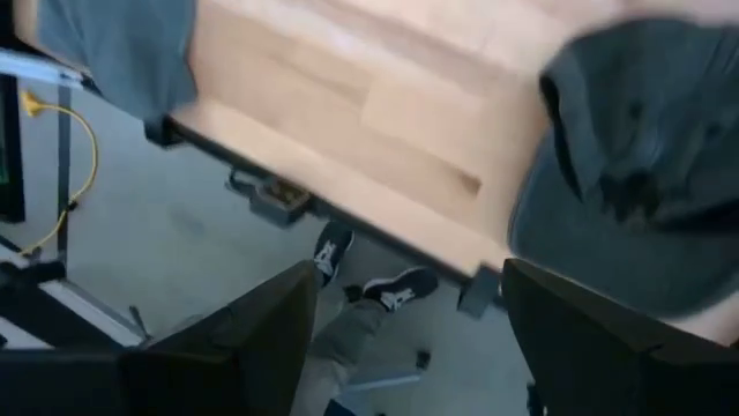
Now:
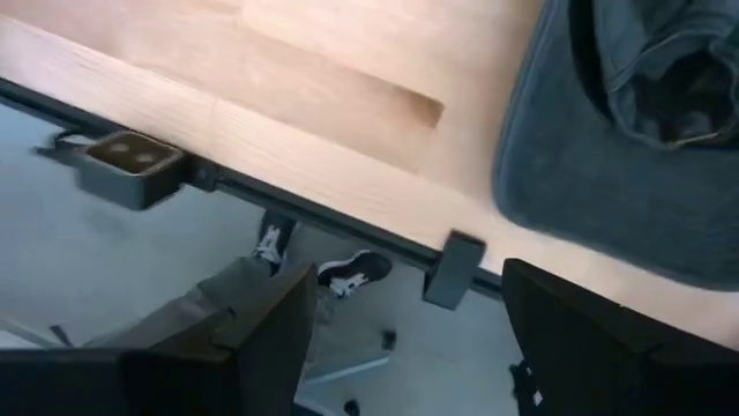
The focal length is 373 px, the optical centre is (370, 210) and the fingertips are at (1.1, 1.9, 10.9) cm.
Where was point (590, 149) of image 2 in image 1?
[574, 221]
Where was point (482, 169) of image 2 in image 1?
[503, 228]
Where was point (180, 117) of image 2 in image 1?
[310, 171]
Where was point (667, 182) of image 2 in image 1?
[629, 248]
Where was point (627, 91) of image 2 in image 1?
[596, 190]
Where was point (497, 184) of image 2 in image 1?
[511, 237]
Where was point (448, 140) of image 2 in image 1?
[483, 206]
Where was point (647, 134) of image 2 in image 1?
[607, 215]
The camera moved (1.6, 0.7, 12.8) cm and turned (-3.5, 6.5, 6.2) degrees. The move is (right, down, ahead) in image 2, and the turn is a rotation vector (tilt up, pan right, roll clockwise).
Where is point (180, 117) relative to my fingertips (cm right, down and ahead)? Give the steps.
Match in image 1: (310, 171)
Lens distortion: small
Without the rotation = (310, 171) rotated by (3.5, -6.5, -6.2) degrees = (260, 156)
Parallax in x = 260 - 180 = 80 px
Pixels from centre = 260 - 370 = -110 px
Depth = (focal length * move right - pixels from centre * move ahead) / parallax = (373 * 1.6 - (-110) * 12.8) / 80 = (596.8 - (-1408)) / 80 = 2004.8 / 80 = 25.1 cm
Right of the camera = (x - centre x) * depth / focal length = (180 - 370) * 25.1 / 373 = -12.8 cm
Down from the camera = (y - centre y) * depth / focal length = (117 - 210) * 25.1 / 373 = -6.3 cm
Offset = (right, down, depth) - fingertips = (-12.8, -6.3, 25.1) - (1.1, 1.9, 10.9) = (-13.9, -8.2, 14.2) cm
Is that point where the fingertips would close? no
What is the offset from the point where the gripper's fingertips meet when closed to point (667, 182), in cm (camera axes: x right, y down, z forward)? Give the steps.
Match in image 1: (629, 248)
Lens distortion: small
Without the rotation = (629, 248) rotated by (3.5, -6.5, -6.2) degrees = (571, 199)
Parallax in x = 571 - 667 = -96 px
Pixels from centre = 571 - 370 = 201 px
Depth = (focal length * move right - pixels from centre * move ahead) / parallax = (373 * 1.6 - 201 * 12.8) / (-96) = (596.8 - 2572.8) / (-96) = -1976 / (-96) = 20.6 cm
Right of the camera: about 16.7 cm
Down from the camera: about -1.6 cm
Offset = (right, down, depth) - fingertips = (16.7, -1.6, 20.6) - (1.1, 1.9, 10.9) = (15.6, -3.5, 9.7) cm
Is that point where the fingertips would close? no
